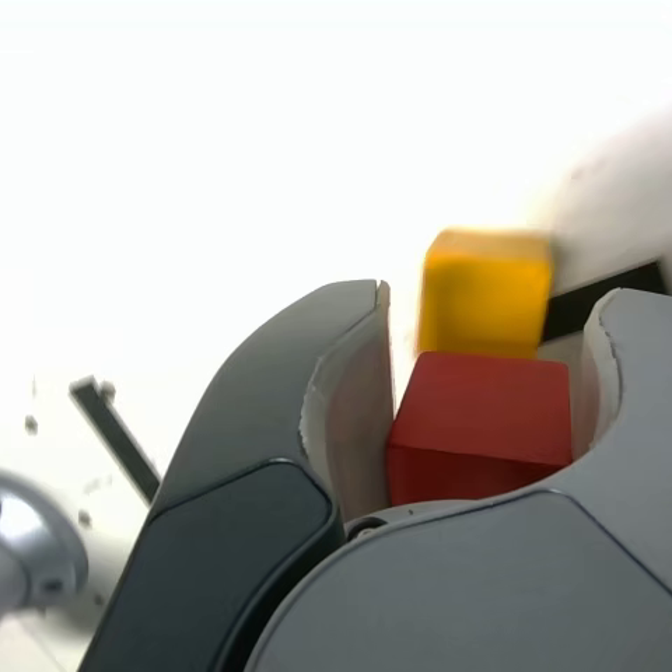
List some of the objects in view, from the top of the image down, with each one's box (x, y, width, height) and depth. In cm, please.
1. yellow cube: [419, 230, 134, 128], 17.6 cm
2. black strip: [542, 260, 130, 82], 21.4 cm
3. black strip: [70, 377, 90, 127], 28.8 cm

